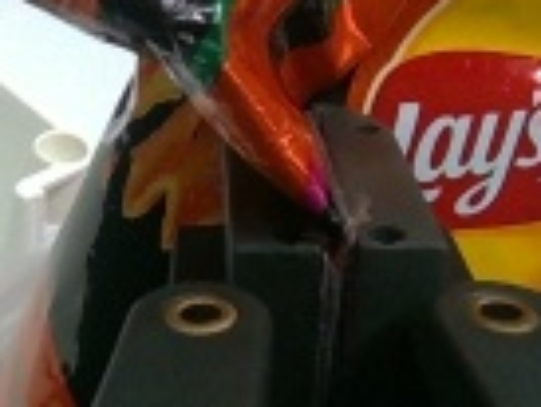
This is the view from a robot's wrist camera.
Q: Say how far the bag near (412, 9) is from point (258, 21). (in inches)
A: 1.2 in
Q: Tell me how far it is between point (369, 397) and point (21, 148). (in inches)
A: 8.7 in
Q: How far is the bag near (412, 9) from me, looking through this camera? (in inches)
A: 4.4 in
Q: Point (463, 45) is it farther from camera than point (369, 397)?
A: yes
